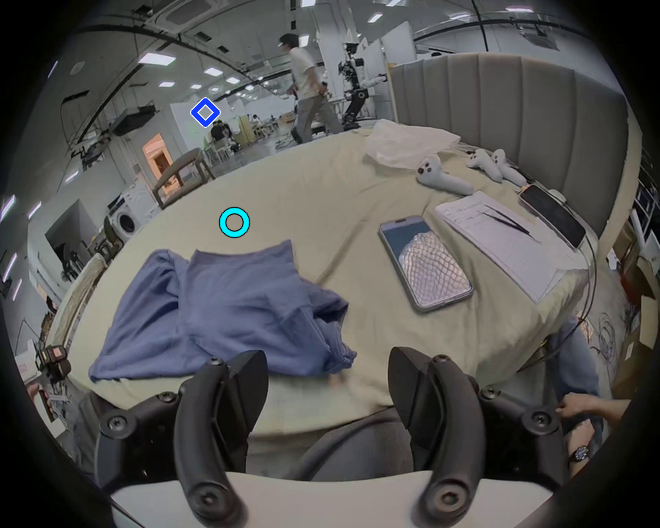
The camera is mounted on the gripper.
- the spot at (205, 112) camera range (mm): 4616
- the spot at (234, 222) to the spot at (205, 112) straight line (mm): 7987
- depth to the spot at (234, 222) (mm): 427
